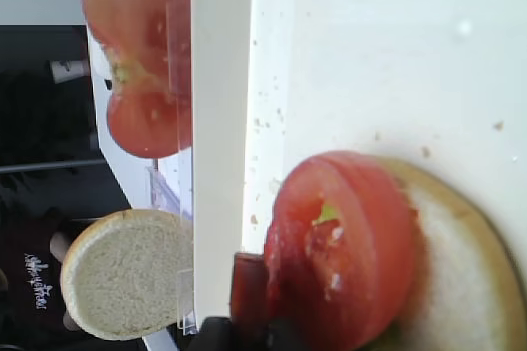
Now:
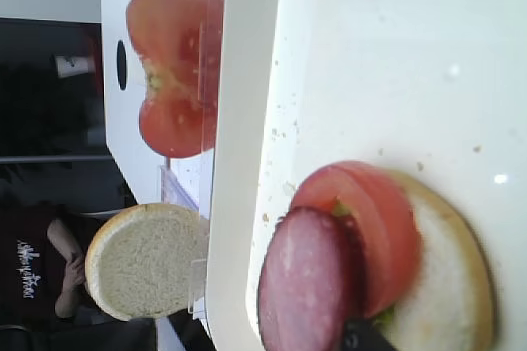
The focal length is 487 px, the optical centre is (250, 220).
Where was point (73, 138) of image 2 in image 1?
[76, 143]
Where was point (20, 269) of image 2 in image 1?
[30, 281]
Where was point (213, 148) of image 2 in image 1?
[191, 145]
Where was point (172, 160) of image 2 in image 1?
[157, 160]
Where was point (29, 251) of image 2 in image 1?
[37, 263]
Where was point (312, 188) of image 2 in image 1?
[295, 185]
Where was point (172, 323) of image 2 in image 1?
[172, 335]
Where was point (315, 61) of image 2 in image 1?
[295, 36]
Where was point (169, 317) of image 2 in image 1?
[166, 330]
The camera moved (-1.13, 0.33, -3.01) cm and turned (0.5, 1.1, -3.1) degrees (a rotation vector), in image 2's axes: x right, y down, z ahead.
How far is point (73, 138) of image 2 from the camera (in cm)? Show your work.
Same point in image 1: (76, 143)
Lens distortion: small
Without the rotation = (76, 143) rotated by (-0.5, -1.1, 3.1) degrees = (70, 137)
Parallax in x = 70 − 73 = -3 px, too small to triangulate
Depth ≈ 332.4 cm
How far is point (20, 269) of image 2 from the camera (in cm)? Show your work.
Same point in image 1: (30, 281)
Lens distortion: small
Without the rotation = (30, 281) rotated by (-0.5, -1.1, 3.1) degrees = (15, 274)
Parallax in x = 15 − 20 = -5 px, too small to triangulate
Depth ≈ 197.7 cm
